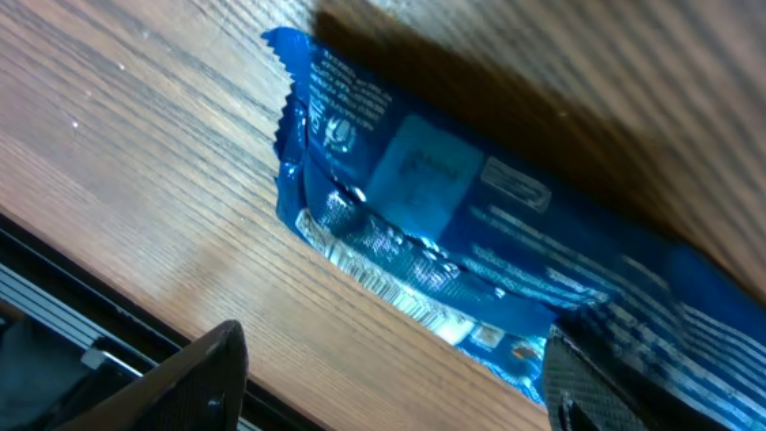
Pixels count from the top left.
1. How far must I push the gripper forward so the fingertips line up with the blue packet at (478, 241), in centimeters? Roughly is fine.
Approximately 1 cm
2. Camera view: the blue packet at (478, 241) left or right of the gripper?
Right
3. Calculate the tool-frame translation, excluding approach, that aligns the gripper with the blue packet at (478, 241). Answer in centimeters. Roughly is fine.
Right 2 cm; up 2 cm
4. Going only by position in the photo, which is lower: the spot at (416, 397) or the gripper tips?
The spot at (416, 397)
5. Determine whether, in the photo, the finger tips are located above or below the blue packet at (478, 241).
Below
